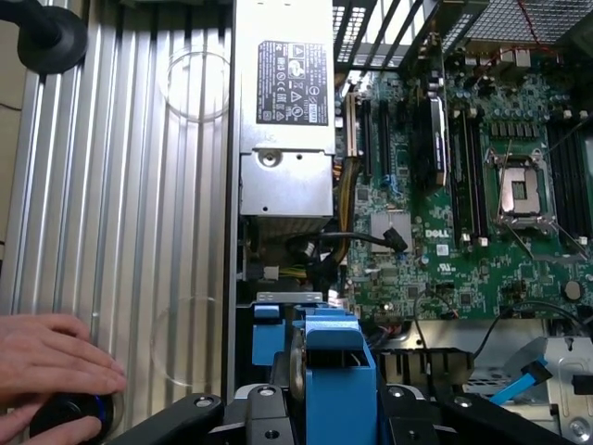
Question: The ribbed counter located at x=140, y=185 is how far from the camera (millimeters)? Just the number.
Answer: 414

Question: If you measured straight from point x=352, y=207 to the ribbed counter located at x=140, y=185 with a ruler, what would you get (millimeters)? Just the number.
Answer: 247

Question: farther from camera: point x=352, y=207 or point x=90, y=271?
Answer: point x=90, y=271

